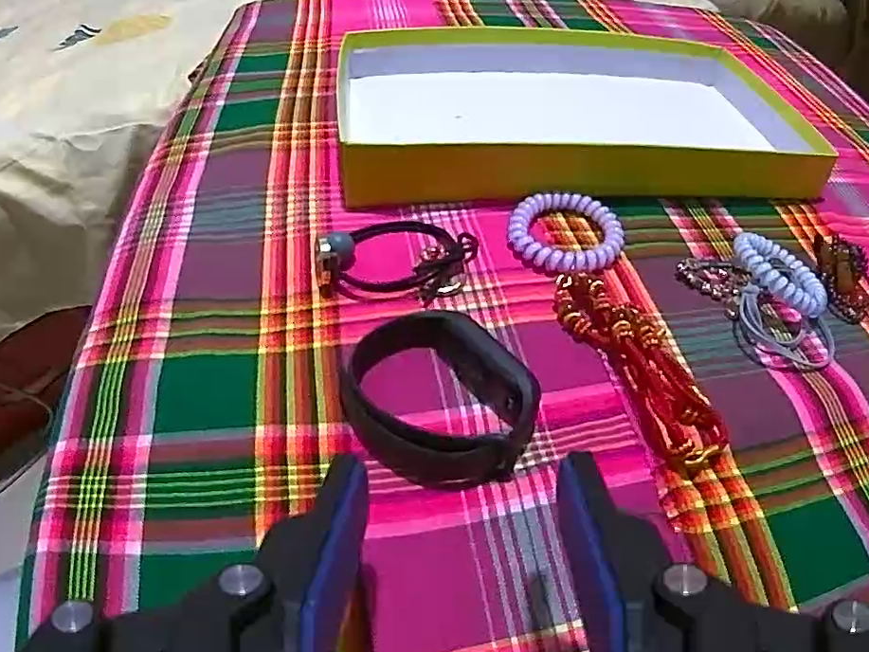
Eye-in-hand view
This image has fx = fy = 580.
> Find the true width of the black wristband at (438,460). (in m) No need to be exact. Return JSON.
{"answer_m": 0.07}
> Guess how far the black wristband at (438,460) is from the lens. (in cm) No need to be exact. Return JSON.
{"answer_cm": 17}
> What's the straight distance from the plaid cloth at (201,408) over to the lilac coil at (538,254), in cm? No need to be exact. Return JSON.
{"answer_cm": 14}
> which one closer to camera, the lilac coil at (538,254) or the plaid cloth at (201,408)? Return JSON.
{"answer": "plaid cloth"}
